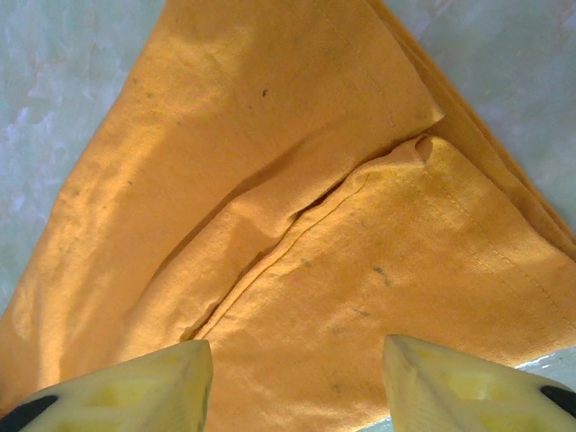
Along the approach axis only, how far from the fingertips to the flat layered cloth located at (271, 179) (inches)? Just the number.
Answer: 2.9
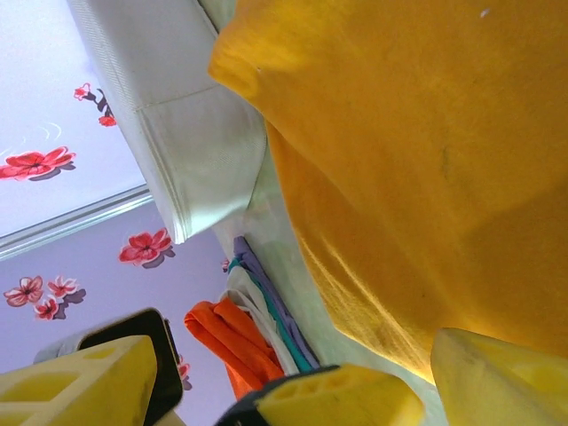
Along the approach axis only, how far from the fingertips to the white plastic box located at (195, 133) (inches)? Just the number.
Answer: 6.7
